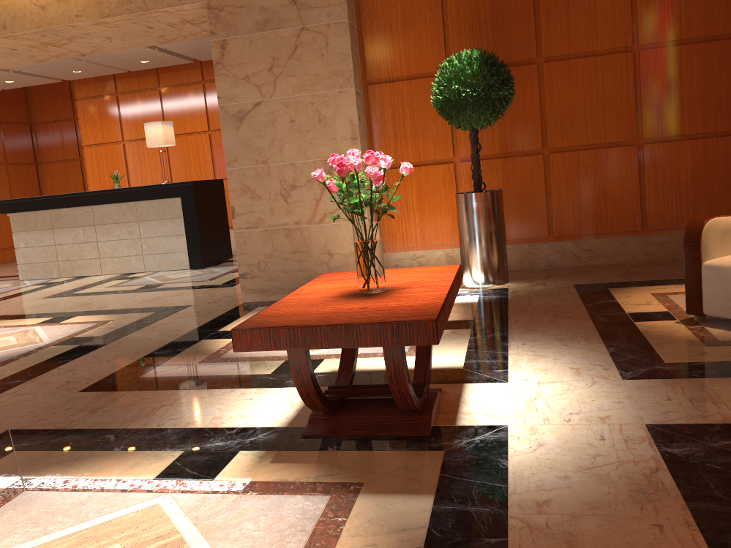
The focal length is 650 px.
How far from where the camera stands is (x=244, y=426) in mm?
2823

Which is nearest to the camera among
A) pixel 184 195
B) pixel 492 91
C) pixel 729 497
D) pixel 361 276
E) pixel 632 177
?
pixel 729 497

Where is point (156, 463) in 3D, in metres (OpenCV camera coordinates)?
(-0.81, 0.73, 2.53)

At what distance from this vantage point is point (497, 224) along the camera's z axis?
5320mm

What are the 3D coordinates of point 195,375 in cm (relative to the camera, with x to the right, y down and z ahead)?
(-95, 57, 366)

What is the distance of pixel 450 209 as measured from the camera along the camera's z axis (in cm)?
607

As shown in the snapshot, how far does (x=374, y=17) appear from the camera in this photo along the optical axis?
5913mm

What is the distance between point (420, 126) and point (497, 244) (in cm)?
143

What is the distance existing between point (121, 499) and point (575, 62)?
16.5ft

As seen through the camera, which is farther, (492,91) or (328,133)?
(328,133)

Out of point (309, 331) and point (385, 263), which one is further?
point (385, 263)

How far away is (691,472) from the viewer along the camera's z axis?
6.76 feet

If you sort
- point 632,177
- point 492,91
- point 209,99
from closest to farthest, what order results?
1. point 492,91
2. point 632,177
3. point 209,99

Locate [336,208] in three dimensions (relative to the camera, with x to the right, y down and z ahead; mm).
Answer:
(-264, -602, 5972)

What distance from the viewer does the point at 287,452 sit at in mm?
2509

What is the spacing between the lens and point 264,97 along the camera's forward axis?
5937 mm

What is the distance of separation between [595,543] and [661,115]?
15.6ft

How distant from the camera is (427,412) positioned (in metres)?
2.66

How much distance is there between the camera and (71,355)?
174 inches

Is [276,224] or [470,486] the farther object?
[276,224]

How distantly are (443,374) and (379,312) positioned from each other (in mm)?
1063

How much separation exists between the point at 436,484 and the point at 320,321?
0.66 metres

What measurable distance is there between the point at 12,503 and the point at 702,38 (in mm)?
5825
